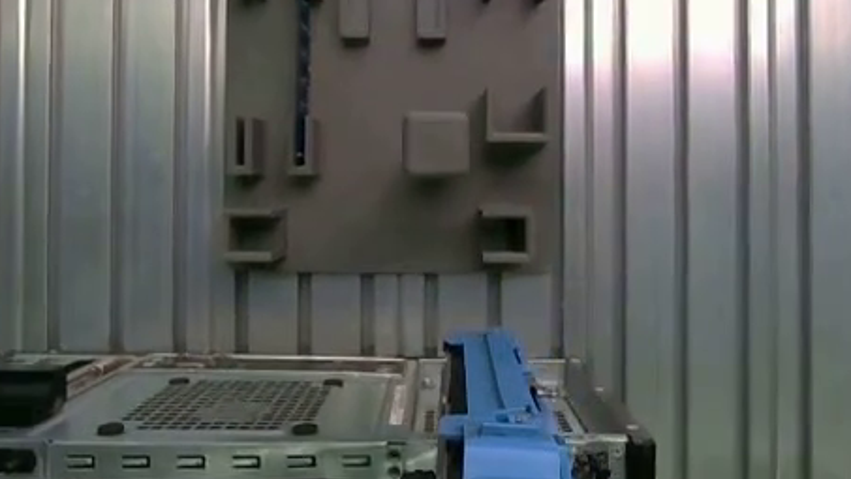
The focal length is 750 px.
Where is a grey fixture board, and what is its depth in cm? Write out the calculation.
Position in the image: (387, 92)
Edges: (226, 99), (562, 99)
Apparent size = 562 - 226 = 336 px
Real size: about 20.8 cm
Distance = focal length * real size / apparent size = 750 * 20.8 / 336 = 46.4 cm
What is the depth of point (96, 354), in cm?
46.2
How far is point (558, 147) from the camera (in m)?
0.467
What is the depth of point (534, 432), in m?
0.149
